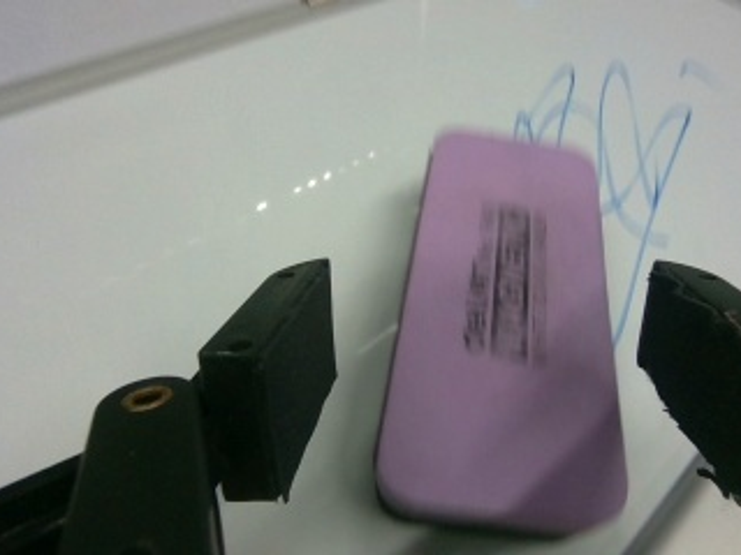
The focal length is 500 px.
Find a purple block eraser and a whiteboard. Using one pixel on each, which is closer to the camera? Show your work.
Purple block eraser: at (501, 438), depth: about 10.6 cm
Whiteboard: at (218, 169), depth: about 17.7 cm
Compare the depths: 10.6 < 17.7
Closer to the camera: purple block eraser
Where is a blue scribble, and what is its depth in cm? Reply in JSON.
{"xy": [559, 112], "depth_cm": 21.8}
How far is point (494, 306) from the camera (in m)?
0.123
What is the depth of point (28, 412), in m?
0.124
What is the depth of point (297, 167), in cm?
18.1
